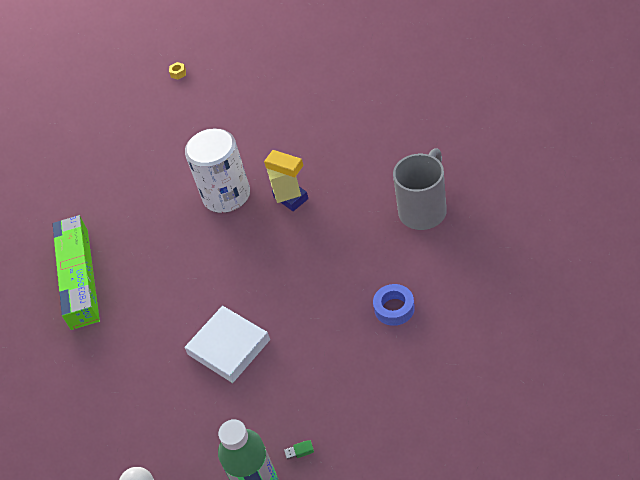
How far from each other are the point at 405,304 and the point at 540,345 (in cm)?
17.9

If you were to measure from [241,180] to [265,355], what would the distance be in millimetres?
278

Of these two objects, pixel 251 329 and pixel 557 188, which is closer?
pixel 251 329

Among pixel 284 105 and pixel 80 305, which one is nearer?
pixel 80 305

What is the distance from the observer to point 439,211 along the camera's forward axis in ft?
4.416

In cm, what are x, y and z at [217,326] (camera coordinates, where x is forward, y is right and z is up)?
(128.8, -13.7, -11.5)

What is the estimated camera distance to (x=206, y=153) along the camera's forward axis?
1.365 m

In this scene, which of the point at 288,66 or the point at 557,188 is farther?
the point at 288,66

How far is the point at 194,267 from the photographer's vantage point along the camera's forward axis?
1.383m

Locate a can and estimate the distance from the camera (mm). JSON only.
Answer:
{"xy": [217, 170], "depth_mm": 1363}

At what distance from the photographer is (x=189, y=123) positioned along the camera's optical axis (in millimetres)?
1571

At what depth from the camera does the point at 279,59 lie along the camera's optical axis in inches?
64.37

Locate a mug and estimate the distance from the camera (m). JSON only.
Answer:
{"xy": [421, 202], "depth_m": 1.317}

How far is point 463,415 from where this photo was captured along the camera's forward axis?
1177mm

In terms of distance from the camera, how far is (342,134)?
1.503 meters

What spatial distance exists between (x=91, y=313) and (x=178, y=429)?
22.1 cm

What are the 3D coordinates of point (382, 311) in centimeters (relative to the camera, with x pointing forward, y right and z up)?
(126.5, 8.2, -9.4)

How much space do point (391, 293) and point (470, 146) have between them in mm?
295

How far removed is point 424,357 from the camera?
4.051 ft
